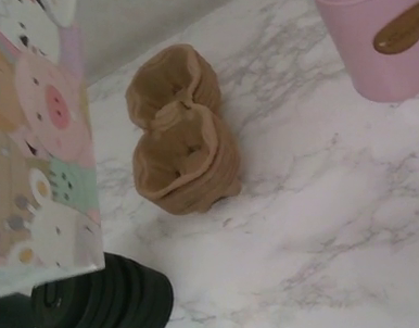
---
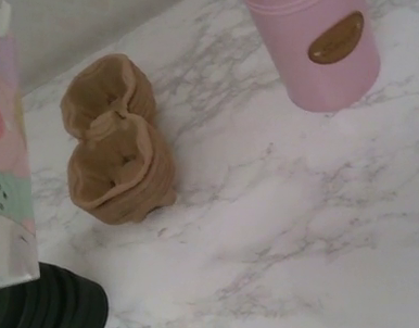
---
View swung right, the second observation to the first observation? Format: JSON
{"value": "no"}

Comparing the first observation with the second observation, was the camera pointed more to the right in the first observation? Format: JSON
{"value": "no"}

